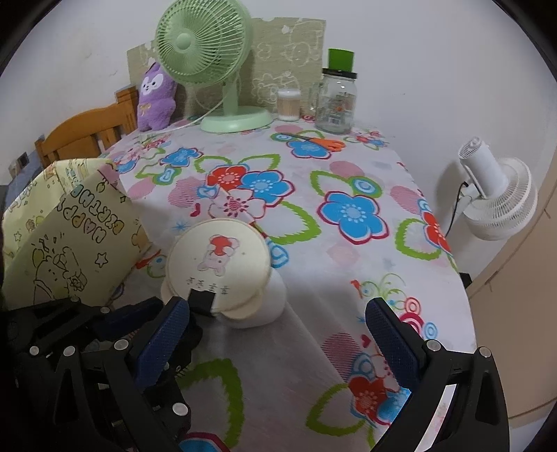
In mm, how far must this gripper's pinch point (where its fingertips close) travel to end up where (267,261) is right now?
25

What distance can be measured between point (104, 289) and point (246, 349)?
0.129m

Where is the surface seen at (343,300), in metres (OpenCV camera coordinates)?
(0.051, 0.048, 0.154)

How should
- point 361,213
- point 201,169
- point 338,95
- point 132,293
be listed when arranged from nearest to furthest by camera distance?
point 132,293, point 361,213, point 201,169, point 338,95

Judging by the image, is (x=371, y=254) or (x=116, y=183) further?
(x=371, y=254)

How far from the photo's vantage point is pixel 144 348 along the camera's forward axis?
0.210 ft

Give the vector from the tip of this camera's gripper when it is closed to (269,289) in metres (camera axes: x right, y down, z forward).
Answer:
(-0.006, -0.003, 0.009)

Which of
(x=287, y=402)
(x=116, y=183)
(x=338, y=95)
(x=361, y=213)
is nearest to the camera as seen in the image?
(x=287, y=402)

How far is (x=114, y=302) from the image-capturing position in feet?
0.471

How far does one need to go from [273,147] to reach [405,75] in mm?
428

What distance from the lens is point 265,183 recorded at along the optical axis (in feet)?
0.849

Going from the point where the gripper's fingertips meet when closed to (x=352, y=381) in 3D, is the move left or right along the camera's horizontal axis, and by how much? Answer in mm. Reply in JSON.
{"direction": "right", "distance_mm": 49}

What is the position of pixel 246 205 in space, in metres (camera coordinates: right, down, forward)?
(-0.033, -0.035, 0.228)

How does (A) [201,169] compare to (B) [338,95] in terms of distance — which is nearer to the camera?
(A) [201,169]

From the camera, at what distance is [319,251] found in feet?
0.611

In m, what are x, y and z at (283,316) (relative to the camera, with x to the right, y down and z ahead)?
(0.005, 0.056, 0.145)

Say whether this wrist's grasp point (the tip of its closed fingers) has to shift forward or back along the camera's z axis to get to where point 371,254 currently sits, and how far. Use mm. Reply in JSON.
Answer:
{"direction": "forward", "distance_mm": 55}

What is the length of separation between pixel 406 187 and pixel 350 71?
254mm

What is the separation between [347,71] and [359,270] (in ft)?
1.229

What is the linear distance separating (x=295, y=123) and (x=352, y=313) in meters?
0.430

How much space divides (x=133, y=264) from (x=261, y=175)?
188 millimetres

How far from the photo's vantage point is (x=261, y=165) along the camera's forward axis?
29.0cm

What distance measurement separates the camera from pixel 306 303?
0.153m

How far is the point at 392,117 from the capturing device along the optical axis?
0.452 meters

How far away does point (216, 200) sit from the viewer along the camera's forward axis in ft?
0.768

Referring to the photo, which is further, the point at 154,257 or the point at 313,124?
the point at 313,124

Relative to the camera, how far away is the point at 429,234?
0.205 metres
